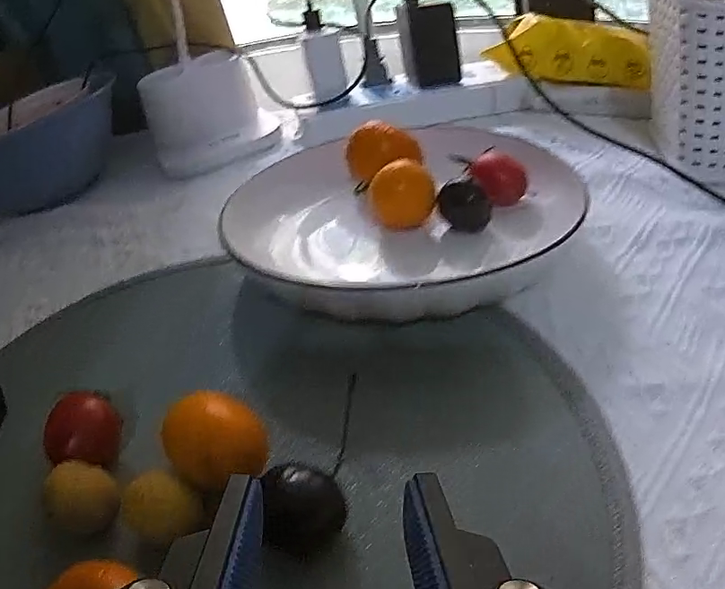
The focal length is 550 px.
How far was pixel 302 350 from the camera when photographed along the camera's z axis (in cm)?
22.4

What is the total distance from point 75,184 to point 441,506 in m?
0.410

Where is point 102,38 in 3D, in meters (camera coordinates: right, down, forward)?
(-0.244, -0.253, 0.450)

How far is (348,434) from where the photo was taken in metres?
0.186

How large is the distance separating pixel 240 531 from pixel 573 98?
1.309 ft

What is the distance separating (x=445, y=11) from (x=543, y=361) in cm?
29.4

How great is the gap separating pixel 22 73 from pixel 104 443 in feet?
1.648

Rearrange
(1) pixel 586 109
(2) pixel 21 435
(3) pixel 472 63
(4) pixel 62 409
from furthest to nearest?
(3) pixel 472 63 → (1) pixel 586 109 → (2) pixel 21 435 → (4) pixel 62 409

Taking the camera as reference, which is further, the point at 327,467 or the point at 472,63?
the point at 472,63

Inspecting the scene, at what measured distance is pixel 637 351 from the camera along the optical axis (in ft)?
0.646

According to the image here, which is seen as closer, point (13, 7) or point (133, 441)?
point (133, 441)

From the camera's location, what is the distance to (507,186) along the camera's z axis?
0.273 m

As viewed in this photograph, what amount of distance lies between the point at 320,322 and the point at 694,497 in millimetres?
163

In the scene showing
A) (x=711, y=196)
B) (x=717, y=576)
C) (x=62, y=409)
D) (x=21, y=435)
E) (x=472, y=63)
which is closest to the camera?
(x=717, y=576)

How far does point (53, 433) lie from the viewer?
0.173m

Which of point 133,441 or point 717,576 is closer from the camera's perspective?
point 717,576

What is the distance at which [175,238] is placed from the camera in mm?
326

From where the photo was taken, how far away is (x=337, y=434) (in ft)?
0.613

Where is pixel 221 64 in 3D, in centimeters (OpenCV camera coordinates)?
(-11.2, -19.1, 41.4)

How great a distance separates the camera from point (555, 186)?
26.2 cm

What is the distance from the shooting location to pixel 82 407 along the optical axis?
0.588 ft

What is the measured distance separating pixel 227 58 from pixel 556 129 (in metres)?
0.273

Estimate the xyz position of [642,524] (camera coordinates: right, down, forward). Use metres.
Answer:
(0.086, 0.067, 0.141)
